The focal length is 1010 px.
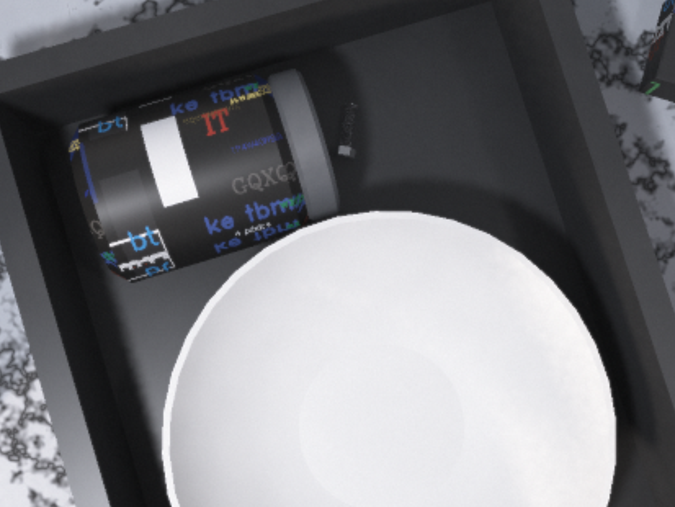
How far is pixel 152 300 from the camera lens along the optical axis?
1.602ft

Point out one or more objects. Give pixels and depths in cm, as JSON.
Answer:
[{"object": "jar", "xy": [203, 174], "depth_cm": 42.1}, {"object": "bowl", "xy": [389, 440], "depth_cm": 48.1}]

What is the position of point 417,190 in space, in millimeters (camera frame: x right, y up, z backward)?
(39, 31, -497)

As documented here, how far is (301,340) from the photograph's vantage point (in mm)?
479

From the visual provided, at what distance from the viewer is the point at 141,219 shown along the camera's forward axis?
0.422 m

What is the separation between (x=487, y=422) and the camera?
481mm

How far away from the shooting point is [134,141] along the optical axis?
424 mm

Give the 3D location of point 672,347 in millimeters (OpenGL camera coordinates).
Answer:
(141, -39, -420)

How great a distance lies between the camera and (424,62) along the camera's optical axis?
0.503 metres

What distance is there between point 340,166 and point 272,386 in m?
0.113

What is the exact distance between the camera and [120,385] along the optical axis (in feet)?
1.587

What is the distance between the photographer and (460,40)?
0.505 metres

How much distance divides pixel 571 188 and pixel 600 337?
0.256ft
